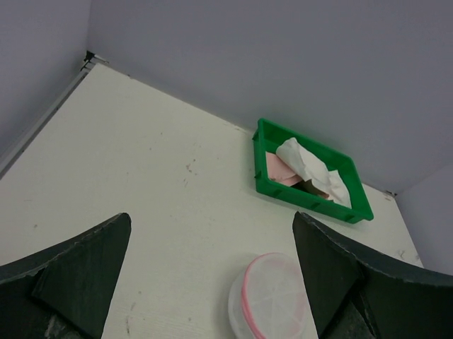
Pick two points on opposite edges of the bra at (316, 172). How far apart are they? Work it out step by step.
Physical span ≈ 27.5 cm
Edge pixels: (280, 145), (351, 199)
Span in the image = √((351 - 280)² + (199 - 145)²) = 89 px
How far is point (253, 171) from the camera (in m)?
0.749
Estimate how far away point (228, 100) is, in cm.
82.1
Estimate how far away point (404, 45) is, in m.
0.676
